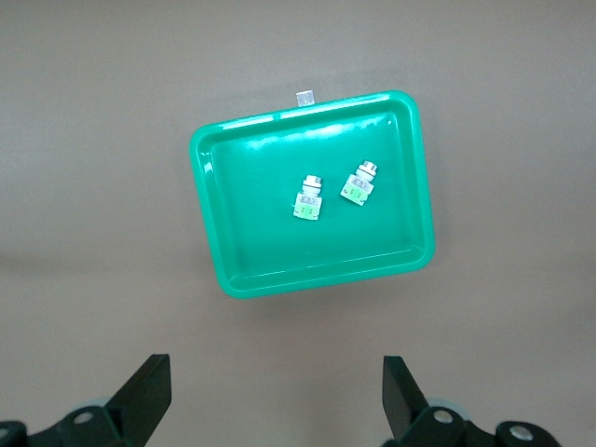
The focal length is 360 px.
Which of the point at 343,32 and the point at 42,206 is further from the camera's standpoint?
the point at 42,206

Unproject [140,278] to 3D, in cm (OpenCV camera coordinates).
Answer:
(-26.0, 8.3, 58.2)

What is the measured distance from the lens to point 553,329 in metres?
0.583

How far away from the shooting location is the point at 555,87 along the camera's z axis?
0.521 m

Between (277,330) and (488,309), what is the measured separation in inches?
13.55

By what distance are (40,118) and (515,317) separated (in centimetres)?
80.6

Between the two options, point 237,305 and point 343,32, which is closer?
point 343,32

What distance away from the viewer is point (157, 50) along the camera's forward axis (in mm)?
523

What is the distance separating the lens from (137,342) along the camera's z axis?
600 mm

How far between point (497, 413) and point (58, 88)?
0.878 meters

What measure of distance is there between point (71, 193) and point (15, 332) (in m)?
0.264

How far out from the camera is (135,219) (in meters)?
0.565

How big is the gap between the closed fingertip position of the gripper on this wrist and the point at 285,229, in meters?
0.404

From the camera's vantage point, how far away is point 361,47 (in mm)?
517

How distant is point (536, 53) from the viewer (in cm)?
51.4

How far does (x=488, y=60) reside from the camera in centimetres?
51.6

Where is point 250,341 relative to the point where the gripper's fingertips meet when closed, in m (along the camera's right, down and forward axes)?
(-0.072, 0.126, 0.432)

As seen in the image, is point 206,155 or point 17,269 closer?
point 206,155

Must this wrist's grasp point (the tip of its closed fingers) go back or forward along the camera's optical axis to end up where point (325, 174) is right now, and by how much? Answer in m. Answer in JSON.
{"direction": "forward", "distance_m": 0.384}

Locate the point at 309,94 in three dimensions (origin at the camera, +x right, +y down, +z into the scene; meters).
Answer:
(0.013, -0.196, 0.529)

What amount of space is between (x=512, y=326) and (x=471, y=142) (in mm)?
306

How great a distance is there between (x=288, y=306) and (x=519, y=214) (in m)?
0.388

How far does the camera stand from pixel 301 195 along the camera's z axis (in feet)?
1.720

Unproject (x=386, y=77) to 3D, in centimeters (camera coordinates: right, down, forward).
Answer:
(12.5, -21.8, 52.3)

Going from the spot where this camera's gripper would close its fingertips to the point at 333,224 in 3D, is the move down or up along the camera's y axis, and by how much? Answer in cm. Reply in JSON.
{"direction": "up", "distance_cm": 6.6}
